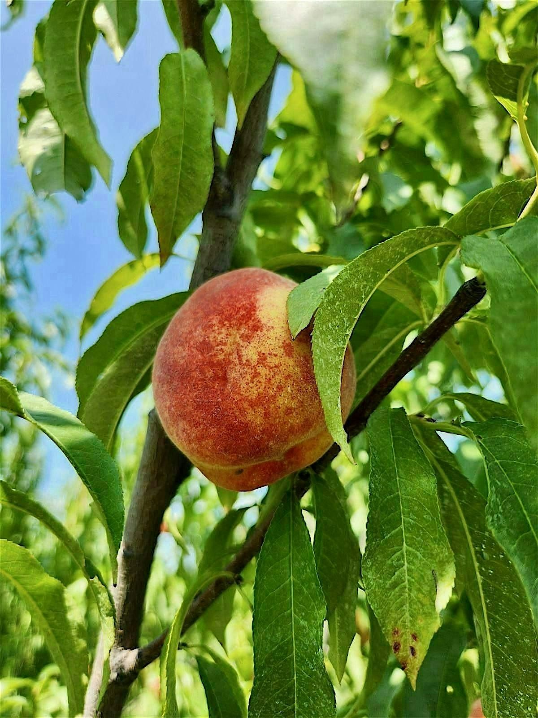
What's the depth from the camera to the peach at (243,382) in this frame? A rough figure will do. Somewhere near 0.36 metres.
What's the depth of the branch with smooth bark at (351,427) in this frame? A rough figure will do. Somewhere near 0.39 metres.
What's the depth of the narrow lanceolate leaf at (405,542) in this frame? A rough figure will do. Somewhere near 0.34 metres.
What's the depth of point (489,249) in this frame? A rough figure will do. Somewhere near 0.31 metres.
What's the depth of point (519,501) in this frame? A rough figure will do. Somewhere near 0.33 metres.
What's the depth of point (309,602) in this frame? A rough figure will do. Somewhere near 0.36 metres.
